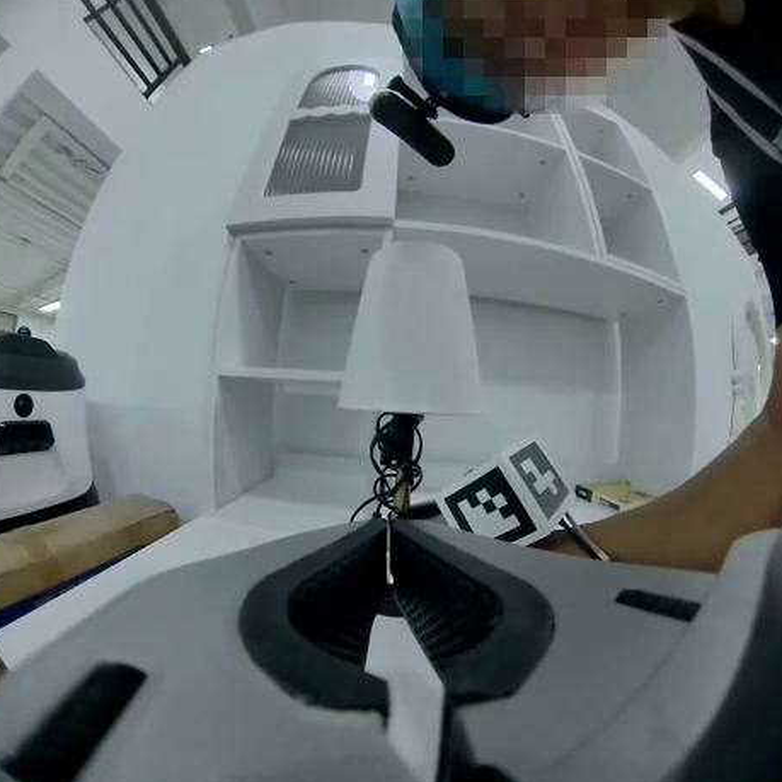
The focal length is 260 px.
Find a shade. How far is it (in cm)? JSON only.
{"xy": [413, 362], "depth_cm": 21.2}
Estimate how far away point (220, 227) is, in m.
0.657
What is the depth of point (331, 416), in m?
0.606
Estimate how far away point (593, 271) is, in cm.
39.4
